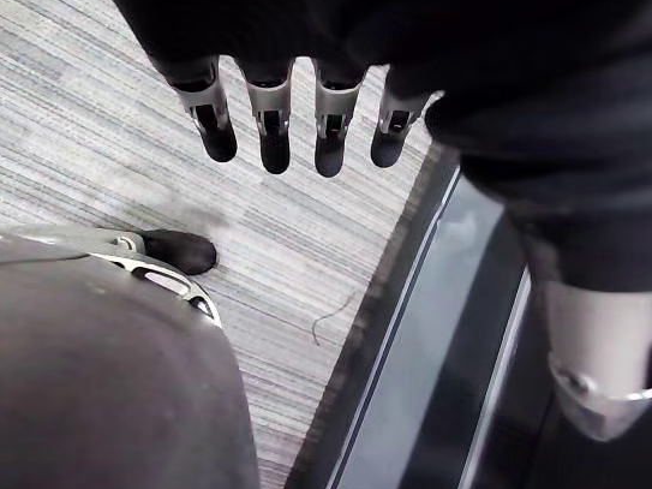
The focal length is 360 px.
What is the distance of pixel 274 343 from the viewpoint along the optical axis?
59.9 centimetres

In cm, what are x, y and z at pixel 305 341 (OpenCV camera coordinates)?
(-3.5, 16.5, 61.6)

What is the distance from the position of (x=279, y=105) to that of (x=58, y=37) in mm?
577

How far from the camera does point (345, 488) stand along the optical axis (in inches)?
20.34

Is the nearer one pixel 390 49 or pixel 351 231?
pixel 390 49

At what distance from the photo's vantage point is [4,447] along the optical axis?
0.081 metres

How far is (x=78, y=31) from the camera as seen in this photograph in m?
0.527

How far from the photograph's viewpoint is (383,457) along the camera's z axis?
53.6 centimetres

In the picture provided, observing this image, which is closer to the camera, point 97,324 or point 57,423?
point 57,423

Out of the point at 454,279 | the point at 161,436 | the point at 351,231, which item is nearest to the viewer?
the point at 161,436

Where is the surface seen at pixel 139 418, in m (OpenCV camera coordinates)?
(-0.061, 0.057, 0.117)

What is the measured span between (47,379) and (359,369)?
1.759 ft

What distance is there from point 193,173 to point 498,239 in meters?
0.505

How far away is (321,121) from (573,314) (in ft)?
0.376

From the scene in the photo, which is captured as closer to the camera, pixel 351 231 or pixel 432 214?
pixel 432 214

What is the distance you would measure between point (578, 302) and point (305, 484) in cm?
65.5

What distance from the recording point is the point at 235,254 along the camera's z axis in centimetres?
58.5

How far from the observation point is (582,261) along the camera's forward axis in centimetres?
7.2

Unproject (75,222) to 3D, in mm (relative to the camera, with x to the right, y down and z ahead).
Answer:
(-361, -31, 518)

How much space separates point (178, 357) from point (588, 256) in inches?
6.32

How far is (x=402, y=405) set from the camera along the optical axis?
0.551 m

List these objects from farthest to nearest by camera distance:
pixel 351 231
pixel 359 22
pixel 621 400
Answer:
pixel 351 231 → pixel 621 400 → pixel 359 22

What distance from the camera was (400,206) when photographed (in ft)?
2.275
